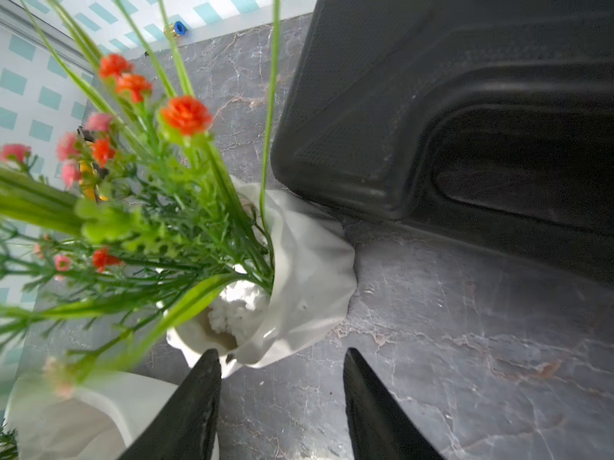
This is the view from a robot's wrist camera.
Q: Is the black case located at column 478, row 119 out past 60 millimeters from the camera? It may not be in the frame, in which case answer "not visible".
A: yes
